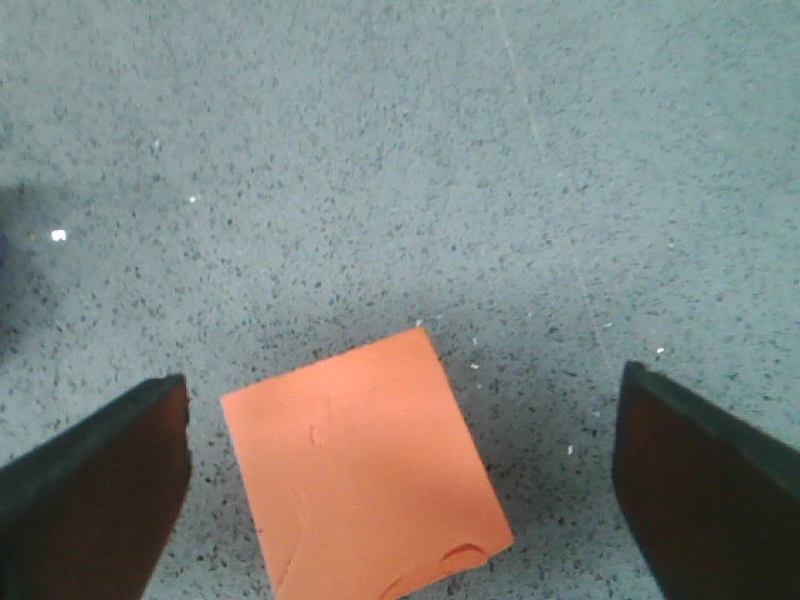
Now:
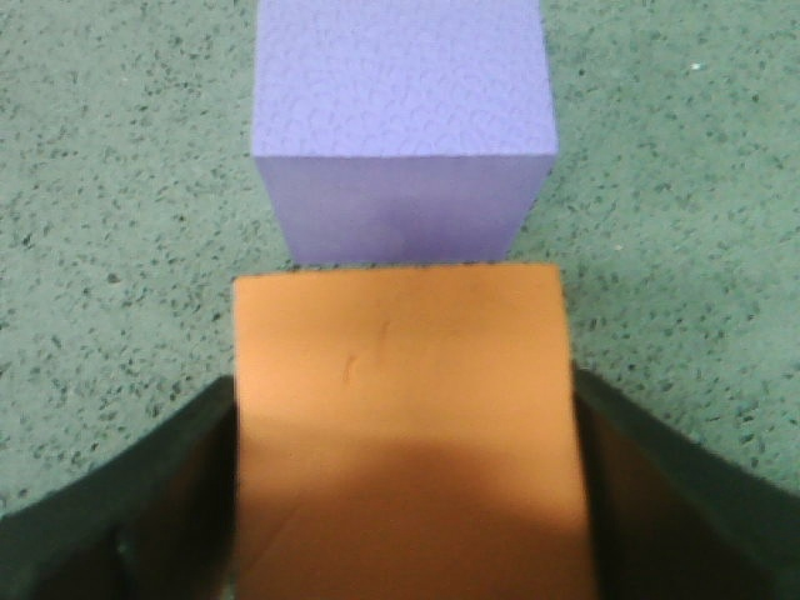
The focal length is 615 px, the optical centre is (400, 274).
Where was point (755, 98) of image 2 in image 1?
[225, 222]
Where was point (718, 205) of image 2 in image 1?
[178, 313]
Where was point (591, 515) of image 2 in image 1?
moved
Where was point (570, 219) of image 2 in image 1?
[51, 339]
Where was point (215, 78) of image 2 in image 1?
out of view
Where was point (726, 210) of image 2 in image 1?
[185, 316]
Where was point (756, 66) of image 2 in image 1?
[231, 197]
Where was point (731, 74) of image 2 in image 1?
[209, 205]
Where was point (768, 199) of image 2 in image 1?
[220, 303]
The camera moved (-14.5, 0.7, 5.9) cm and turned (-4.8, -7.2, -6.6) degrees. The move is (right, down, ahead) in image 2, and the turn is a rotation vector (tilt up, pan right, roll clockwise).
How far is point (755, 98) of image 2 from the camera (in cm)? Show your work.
In image 1: (225, 222)
Lens distortion: small
With the camera's turn undone = (225, 222) rotated by (4.8, 7.2, 6.6) degrees = (314, 157)
Disparity in x = 314 - 755 = -441 px
Pixels from centre = 314 - 400 = -86 px
Depth = (focal length * move right - pixels from centre * move ahead) / disparity = (615 * (-14.5) - (-86) * 5.9) / (-441) = (-8917.5 - (-507.4)) / (-441) = -8410.1 / (-441) = 19.1 cm
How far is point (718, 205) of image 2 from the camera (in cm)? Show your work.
In image 1: (178, 313)
Lens distortion: small
With the camera's turn undone = (178, 313) rotated by (4.8, 7.2, 6.6) degrees = (262, 241)
Disparity in x = 262 - 718 = -456 px
Pixels from centre = 262 - 400 = -138 px
Depth = (focal length * move right - pixels from centre * move ahead) / disparity = (615 * (-14.5) - (-138) * 5.9) / (-456) = (-8917.5 - (-814.2)) / (-456) = -8103.3 / (-456) = 17.8 cm
